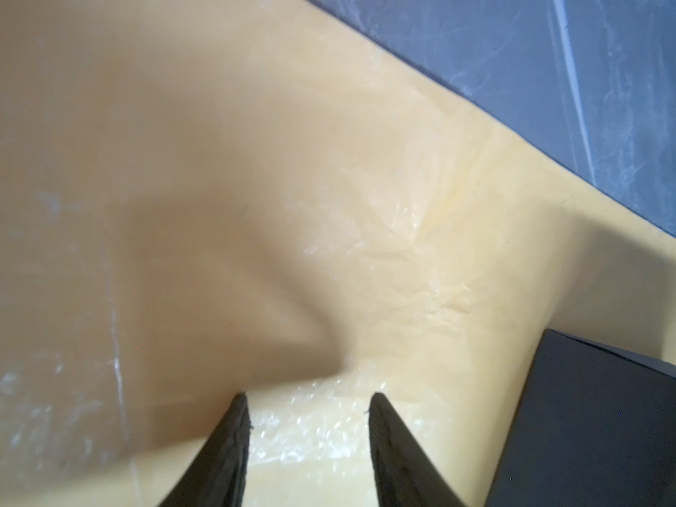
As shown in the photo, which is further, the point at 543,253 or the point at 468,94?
the point at 543,253

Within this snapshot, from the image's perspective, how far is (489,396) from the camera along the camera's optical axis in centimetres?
14.7

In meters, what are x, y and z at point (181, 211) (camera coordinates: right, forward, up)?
(-0.046, 0.079, 0.012)

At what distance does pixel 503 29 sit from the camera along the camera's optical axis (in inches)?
4.60

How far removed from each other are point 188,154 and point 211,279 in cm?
3.5

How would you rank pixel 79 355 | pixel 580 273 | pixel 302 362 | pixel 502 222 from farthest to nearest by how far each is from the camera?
pixel 580 273 → pixel 502 222 → pixel 302 362 → pixel 79 355

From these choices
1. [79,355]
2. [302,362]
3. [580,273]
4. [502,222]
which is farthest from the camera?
[580,273]

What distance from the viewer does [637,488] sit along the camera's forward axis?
0.122 metres

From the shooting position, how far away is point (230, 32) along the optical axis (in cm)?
7.8

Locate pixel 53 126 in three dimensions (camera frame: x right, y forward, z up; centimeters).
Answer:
(-7.2, 6.4, 3.0)

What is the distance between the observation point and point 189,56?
0.074 metres

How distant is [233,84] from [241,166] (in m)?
0.022

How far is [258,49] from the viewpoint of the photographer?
0.081m

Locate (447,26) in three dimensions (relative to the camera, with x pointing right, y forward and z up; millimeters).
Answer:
(39, 106, 77)

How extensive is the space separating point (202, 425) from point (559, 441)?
155mm

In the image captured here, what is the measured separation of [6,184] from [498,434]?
21.2cm

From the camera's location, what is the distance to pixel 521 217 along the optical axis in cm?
13.7

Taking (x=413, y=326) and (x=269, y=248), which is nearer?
(x=269, y=248)

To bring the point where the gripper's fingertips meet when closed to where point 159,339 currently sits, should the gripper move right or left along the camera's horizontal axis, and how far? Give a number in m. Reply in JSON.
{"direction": "left", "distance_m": 0.044}

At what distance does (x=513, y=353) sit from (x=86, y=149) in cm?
18.5

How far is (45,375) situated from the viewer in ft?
0.234

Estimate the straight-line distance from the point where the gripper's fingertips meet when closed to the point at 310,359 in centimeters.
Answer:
1.6

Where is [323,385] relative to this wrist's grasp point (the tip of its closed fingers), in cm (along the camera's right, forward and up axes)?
(0.4, 1.3, 0.3)

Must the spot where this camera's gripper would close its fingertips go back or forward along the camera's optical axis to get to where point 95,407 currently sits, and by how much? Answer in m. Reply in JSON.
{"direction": "back", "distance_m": 0.017}

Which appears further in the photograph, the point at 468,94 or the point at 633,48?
the point at 633,48

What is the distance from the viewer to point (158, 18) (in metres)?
0.070

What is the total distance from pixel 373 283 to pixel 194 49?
0.295ft
